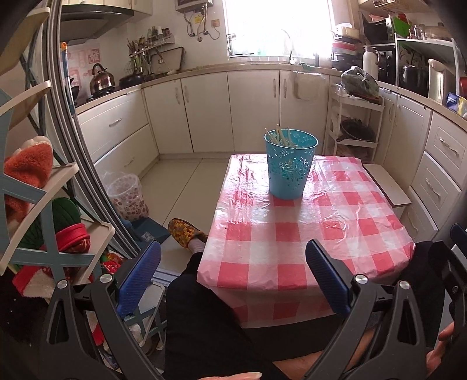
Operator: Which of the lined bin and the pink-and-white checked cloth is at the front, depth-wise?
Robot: pink-and-white checked cloth
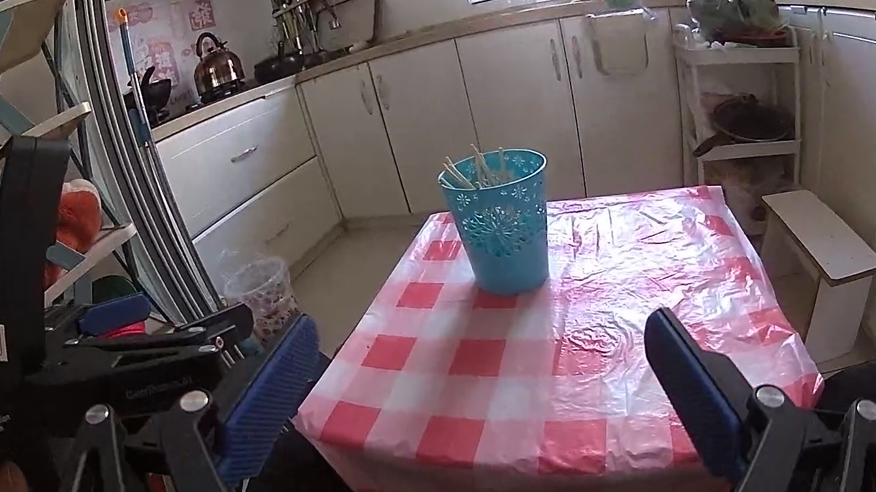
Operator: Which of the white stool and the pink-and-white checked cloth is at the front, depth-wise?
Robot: pink-and-white checked cloth
